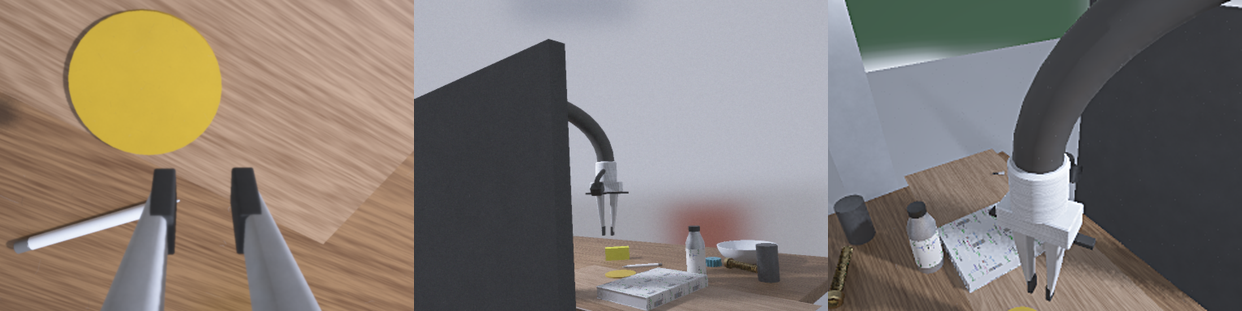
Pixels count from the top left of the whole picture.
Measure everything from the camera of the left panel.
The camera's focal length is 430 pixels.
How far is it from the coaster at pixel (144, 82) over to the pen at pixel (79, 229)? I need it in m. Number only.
0.117
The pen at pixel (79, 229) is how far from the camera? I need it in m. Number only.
0.293
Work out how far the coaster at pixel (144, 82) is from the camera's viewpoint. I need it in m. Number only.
0.245
